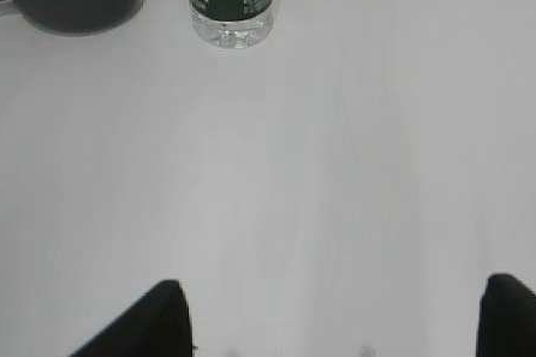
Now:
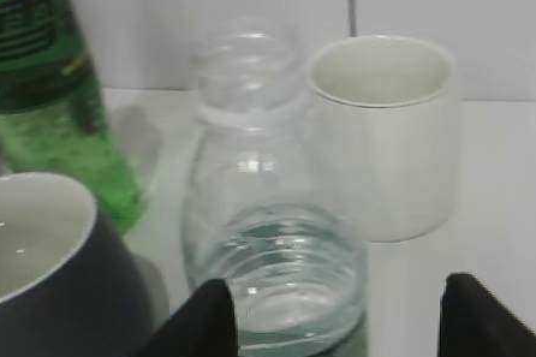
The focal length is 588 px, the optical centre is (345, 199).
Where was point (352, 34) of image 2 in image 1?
out of view
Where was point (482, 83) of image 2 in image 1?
out of view
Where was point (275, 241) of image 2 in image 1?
out of view
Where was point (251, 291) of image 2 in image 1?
out of view
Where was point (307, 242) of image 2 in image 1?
out of view
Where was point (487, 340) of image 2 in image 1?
on the gripper
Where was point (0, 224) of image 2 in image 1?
out of view
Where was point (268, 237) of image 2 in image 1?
out of view
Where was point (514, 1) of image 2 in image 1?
out of view
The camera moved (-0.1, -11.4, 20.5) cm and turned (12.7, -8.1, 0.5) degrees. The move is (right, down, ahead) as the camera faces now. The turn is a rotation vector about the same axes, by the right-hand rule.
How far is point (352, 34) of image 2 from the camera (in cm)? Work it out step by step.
Same point in image 1: out of view, so can't triangulate
Depth: about 41.0 cm
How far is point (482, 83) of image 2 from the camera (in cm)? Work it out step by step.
Same point in image 1: out of view, so can't triangulate
Depth: about 41.9 cm
